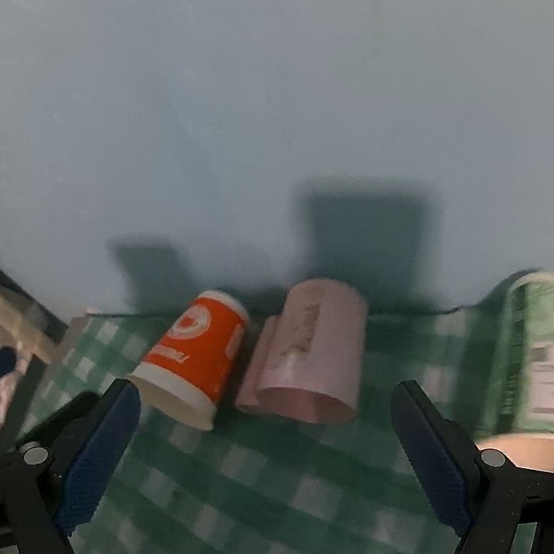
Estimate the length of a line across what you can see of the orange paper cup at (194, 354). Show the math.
Actual size ~ 6.6 cm
Endpoints: (158, 342), (231, 367)
Size in pixels = sqrt((231 - 158)**2 + (367 - 342)**2) = 77 px
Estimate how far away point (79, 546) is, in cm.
25.8
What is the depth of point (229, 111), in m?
0.192
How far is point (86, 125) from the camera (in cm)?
22.1
